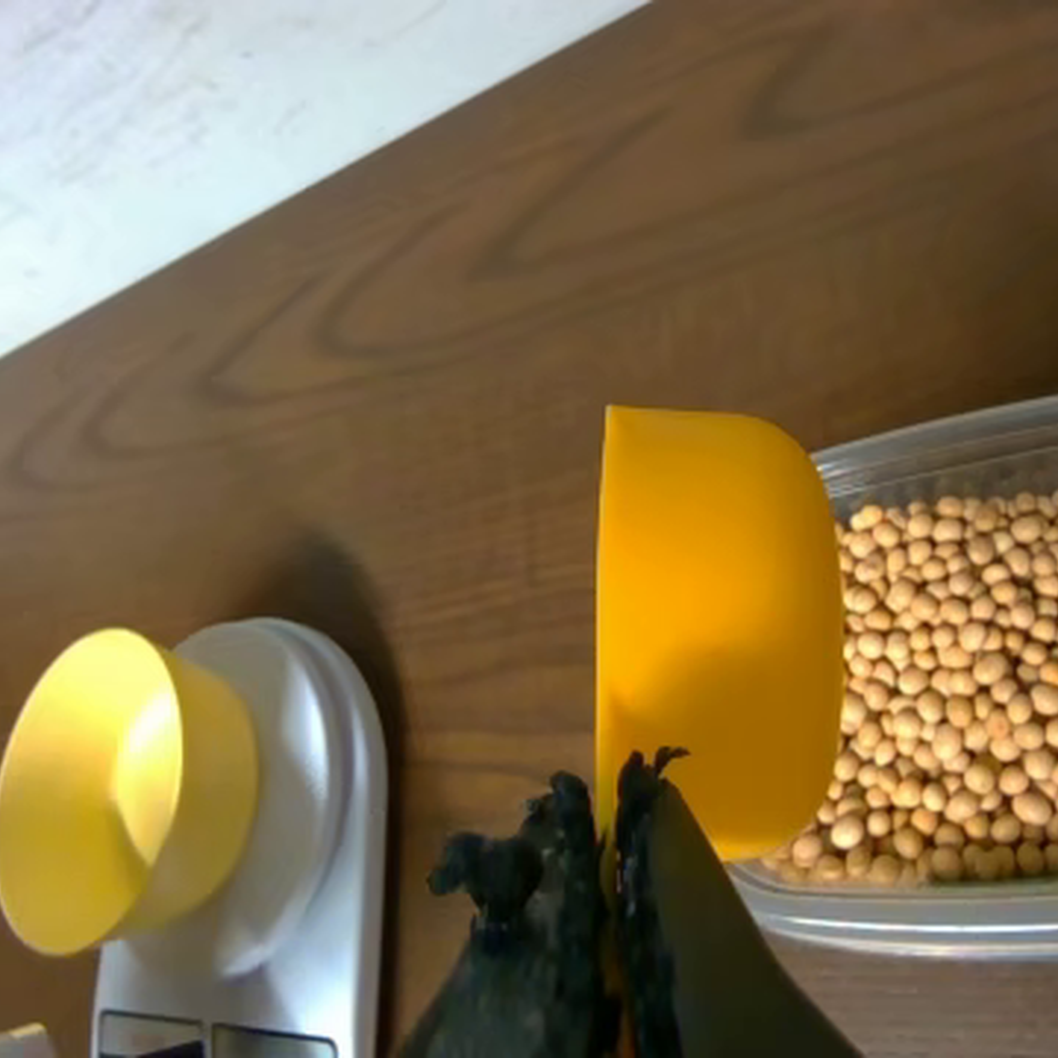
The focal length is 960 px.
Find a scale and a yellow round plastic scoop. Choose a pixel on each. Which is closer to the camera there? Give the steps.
Scale: at (245, 980), depth: about 36.6 cm
Yellow round plastic scoop: at (127, 765), depth: about 40.8 cm
Depths: 36.6 < 40.8
Closer to the camera: scale
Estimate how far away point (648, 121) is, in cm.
42.2
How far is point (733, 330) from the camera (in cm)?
36.4
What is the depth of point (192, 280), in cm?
57.8
